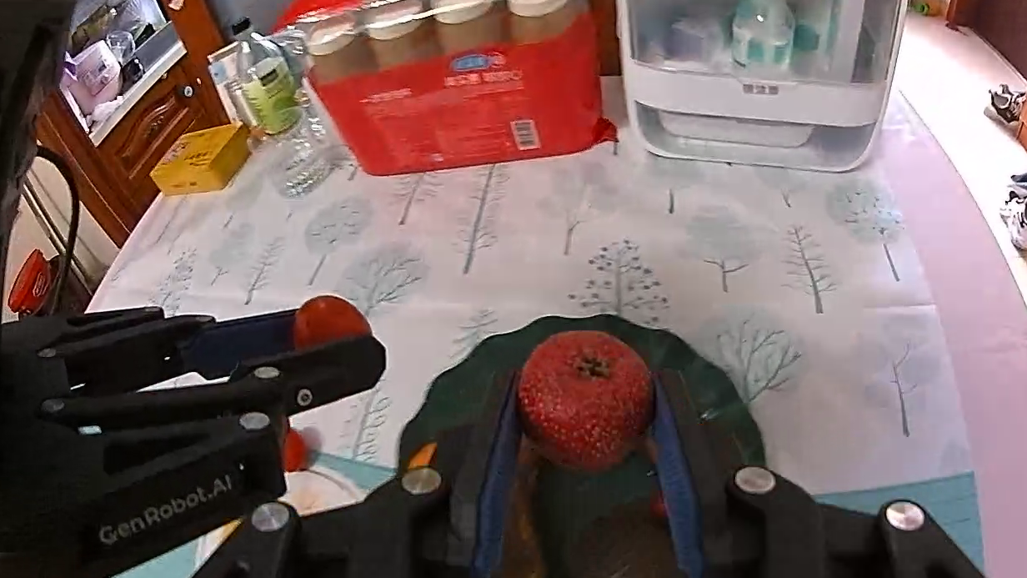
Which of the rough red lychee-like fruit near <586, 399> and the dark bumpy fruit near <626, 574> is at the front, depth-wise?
The rough red lychee-like fruit

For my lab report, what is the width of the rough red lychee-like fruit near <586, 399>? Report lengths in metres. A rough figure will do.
Approx. 0.03 m

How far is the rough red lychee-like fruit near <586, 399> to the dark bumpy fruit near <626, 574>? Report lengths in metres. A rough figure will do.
Approx. 0.18 m

